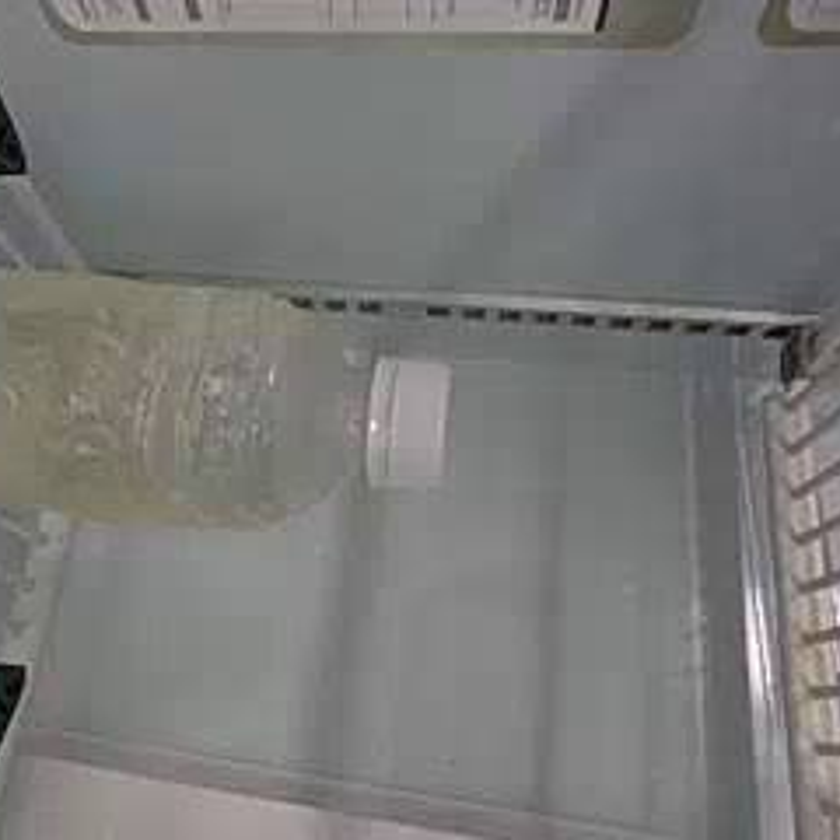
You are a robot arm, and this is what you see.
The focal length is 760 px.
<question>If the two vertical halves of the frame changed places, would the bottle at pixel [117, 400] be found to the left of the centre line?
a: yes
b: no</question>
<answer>b: no</answer>
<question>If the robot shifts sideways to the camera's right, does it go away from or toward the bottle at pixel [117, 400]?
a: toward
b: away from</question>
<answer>b: away from</answer>
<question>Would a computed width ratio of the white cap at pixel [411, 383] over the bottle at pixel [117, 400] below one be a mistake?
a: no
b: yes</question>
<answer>a: no</answer>
